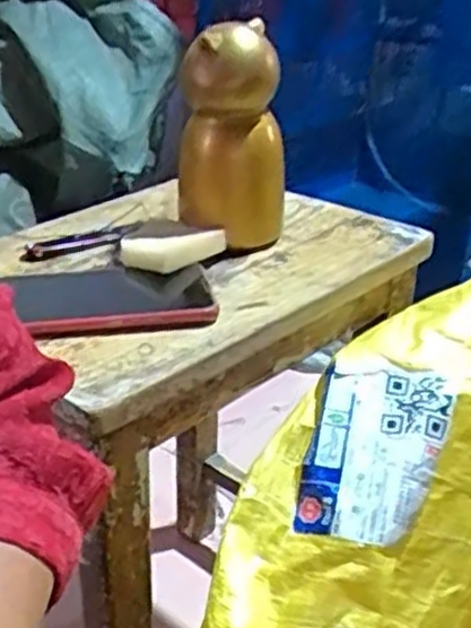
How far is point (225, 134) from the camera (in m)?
0.602
